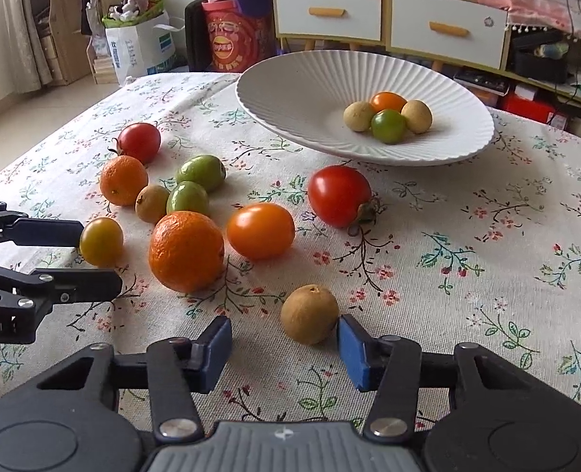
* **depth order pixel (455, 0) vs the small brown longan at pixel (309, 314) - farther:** pixel (455, 0)
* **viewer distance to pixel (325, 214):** 201 mm
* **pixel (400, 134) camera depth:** 257 mm
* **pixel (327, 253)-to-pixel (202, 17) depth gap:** 976 mm
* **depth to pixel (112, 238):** 194 mm
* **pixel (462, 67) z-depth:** 957 mm
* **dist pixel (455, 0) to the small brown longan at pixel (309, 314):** 1065 mm
